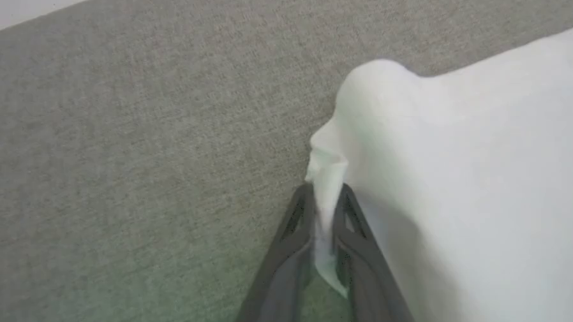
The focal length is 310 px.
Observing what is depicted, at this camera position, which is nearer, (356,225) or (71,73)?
(356,225)

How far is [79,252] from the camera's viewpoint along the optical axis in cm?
9.6

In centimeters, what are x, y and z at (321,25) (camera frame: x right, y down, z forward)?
(1.4, -5.1, 11.9)

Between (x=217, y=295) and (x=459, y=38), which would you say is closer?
(x=217, y=295)

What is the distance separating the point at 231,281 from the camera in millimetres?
90

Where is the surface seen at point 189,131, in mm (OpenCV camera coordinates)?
(-31, -10, 107)

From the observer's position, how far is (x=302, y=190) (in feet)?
0.312

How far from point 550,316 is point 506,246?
0.076ft

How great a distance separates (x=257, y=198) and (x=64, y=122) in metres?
0.072

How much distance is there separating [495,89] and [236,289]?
11.3 centimetres

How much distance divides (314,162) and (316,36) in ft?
0.164

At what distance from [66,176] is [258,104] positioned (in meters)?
0.066

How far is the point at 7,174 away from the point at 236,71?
0.268 feet

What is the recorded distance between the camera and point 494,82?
0.109m

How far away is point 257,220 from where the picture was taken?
0.095 metres

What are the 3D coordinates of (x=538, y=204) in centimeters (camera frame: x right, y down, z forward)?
(8.3, 1.4, 9.4)

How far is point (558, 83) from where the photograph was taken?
10.9 cm

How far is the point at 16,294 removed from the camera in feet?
0.307

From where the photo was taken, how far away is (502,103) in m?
0.107

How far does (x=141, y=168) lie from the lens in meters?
0.103
